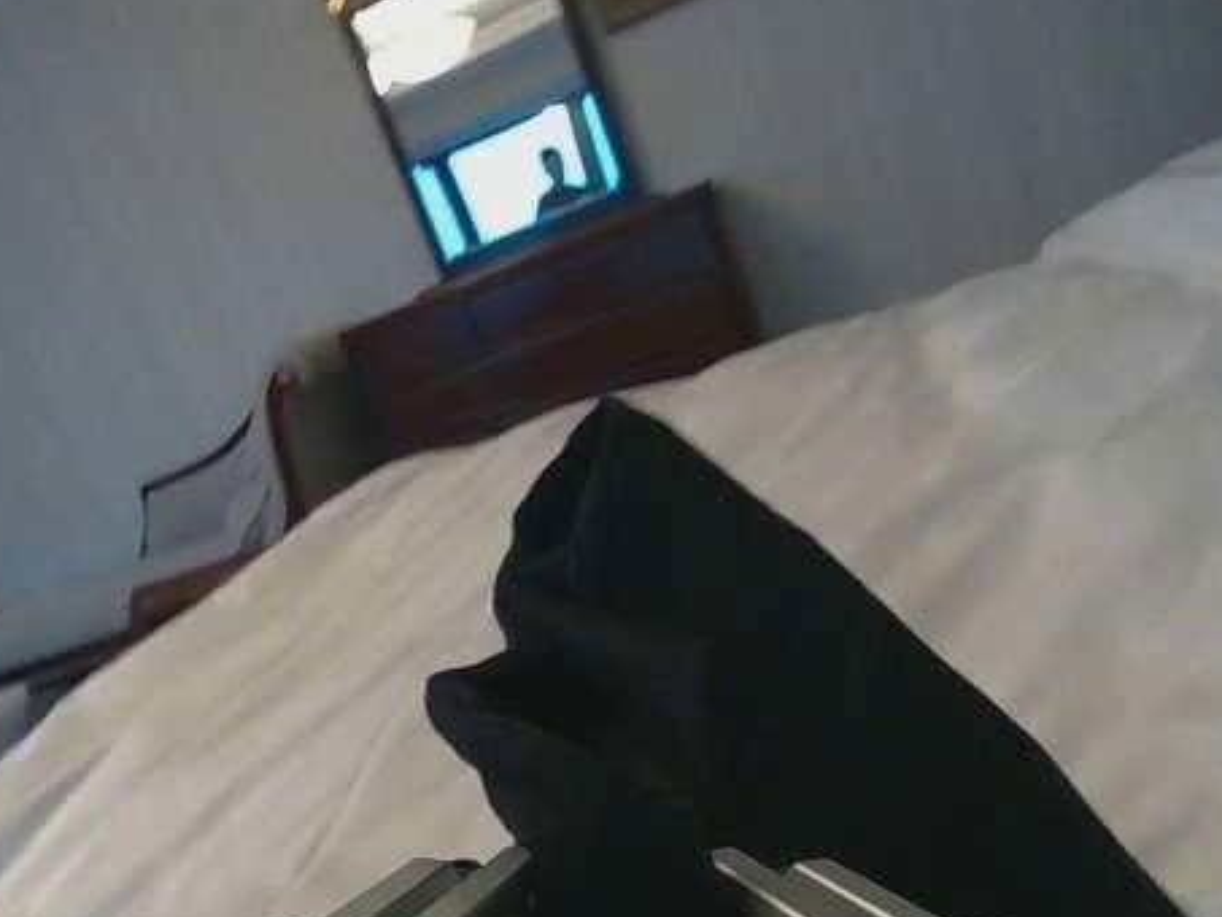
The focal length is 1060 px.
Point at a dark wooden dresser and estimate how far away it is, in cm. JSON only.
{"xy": [627, 303], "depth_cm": 292.9}
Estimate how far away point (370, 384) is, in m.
3.152
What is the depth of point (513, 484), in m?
1.156
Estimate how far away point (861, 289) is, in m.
3.268
